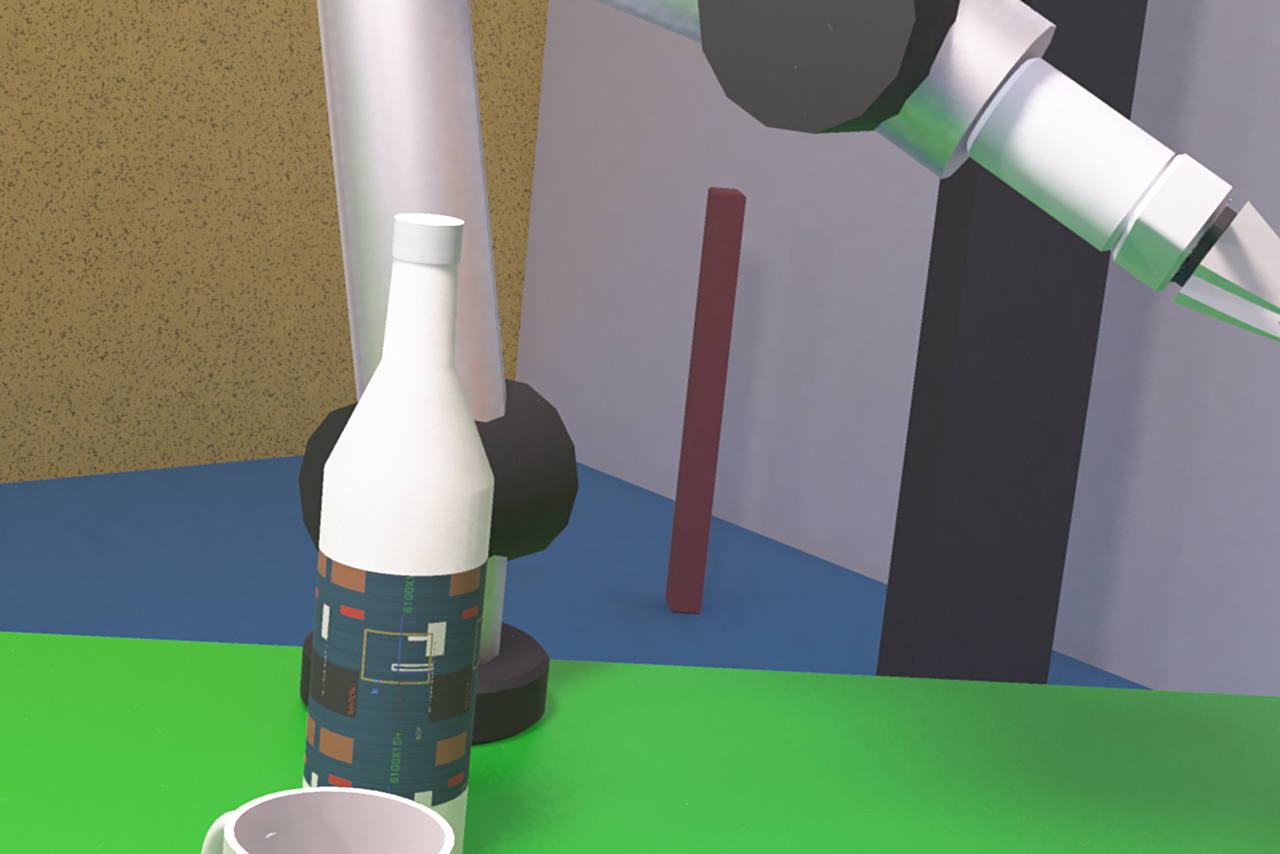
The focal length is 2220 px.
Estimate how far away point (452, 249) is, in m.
0.963
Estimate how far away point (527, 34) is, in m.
4.475
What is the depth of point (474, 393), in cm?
117.3
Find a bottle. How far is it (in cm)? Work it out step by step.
Location: (404, 555)
Edge pixels: (321, 524), (488, 538)
Size in the image = √((488 − 321)² + (538 − 524)²) = 168 px
Physical size ≈ 7.4 cm
Depth = focal length × physical size / size in the image = 2220 × 7.4 / 168 = 97.8 cm
